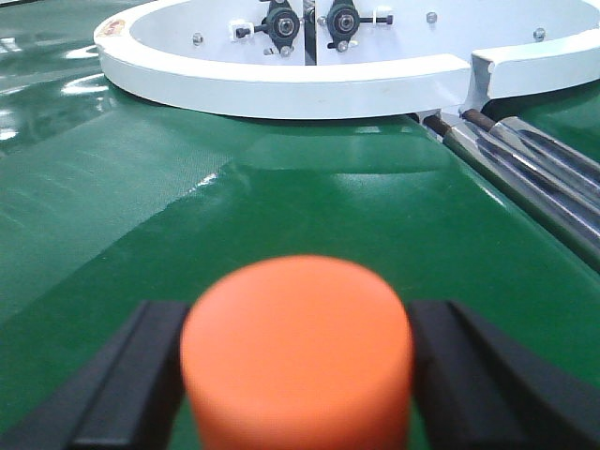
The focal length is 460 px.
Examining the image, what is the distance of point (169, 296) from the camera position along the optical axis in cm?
21.2

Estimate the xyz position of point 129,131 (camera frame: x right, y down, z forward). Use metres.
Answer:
(-0.136, -0.063, 0.371)

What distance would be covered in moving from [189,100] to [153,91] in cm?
4.2

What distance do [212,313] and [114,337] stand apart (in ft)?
0.071

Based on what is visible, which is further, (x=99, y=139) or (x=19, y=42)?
(x=19, y=42)

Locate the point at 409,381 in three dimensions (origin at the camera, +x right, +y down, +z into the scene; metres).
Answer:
(0.021, 0.034, 0.091)

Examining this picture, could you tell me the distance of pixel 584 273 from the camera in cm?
21.6

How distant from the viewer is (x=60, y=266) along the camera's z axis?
233 millimetres

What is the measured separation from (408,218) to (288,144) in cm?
12.1

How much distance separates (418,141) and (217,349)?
0.933 feet

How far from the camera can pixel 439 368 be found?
89mm

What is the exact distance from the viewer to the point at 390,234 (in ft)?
0.808

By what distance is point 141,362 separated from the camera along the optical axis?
89 mm

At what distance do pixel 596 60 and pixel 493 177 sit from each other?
7.34 inches

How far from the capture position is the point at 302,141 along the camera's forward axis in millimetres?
347

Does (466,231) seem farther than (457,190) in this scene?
No

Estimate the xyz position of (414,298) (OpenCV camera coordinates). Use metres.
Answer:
(0.051, 0.039, 0.205)

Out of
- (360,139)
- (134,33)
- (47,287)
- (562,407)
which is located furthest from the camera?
(134,33)

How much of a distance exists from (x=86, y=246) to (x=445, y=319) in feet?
0.676

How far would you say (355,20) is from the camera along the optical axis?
0.800m

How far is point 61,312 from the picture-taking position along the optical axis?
20.6cm

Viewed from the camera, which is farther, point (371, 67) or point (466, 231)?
point (371, 67)

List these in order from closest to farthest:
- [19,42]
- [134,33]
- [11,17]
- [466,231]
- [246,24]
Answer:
[466,231]
[134,33]
[19,42]
[246,24]
[11,17]
